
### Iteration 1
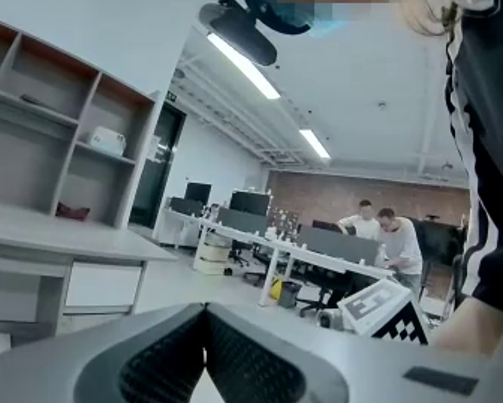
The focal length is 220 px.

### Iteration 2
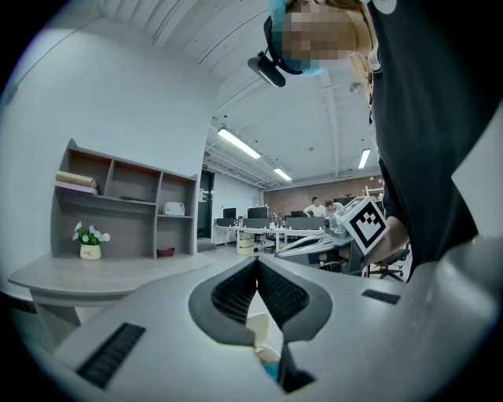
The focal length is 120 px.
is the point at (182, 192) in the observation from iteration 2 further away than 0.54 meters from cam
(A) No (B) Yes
(B) Yes
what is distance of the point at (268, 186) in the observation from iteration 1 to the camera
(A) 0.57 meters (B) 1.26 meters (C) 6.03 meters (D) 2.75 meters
(C) 6.03 meters
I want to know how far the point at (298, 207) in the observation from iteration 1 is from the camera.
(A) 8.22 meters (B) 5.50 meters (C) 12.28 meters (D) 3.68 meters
(B) 5.50 meters
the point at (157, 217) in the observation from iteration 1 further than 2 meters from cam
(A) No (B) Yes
(B) Yes
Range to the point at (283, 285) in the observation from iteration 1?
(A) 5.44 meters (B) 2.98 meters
(B) 2.98 meters
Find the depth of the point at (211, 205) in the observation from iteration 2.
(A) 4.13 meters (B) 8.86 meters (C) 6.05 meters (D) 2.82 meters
(A) 4.13 meters
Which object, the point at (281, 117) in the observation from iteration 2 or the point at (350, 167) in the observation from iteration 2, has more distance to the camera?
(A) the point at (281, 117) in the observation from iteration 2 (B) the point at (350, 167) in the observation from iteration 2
(B) the point at (350, 167) in the observation from iteration 2
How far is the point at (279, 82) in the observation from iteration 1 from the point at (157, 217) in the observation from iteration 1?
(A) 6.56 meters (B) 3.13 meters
(B) 3.13 meters
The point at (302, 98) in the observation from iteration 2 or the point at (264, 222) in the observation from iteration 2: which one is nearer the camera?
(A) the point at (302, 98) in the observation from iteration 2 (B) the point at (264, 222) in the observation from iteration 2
(A) the point at (302, 98) in the observation from iteration 2
